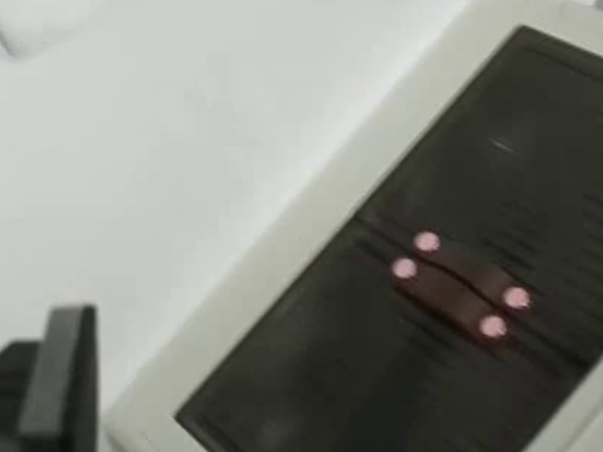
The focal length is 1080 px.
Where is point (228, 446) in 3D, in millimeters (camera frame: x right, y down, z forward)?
(-51, 152, 737)

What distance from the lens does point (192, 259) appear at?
72.5cm

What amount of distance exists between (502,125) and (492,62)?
0.055 meters

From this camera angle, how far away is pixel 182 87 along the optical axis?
25.54 inches

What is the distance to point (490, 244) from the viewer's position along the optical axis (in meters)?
0.744

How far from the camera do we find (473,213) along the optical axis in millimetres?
759

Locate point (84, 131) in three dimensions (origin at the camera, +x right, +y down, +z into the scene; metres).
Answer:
(-0.126, -0.055, 0.613)

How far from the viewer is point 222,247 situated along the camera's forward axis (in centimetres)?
74.1

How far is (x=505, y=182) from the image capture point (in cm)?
76.2

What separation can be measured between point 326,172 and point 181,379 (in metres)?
0.181

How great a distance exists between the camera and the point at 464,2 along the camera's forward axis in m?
0.796

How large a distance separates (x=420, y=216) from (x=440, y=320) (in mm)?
82

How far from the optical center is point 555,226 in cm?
73.5

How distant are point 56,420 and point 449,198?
663mm

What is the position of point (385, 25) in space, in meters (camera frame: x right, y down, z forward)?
(0.056, -0.138, 0.751)

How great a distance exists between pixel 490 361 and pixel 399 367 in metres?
0.059

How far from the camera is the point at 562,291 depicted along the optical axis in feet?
2.337

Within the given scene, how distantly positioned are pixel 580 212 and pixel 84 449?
638mm
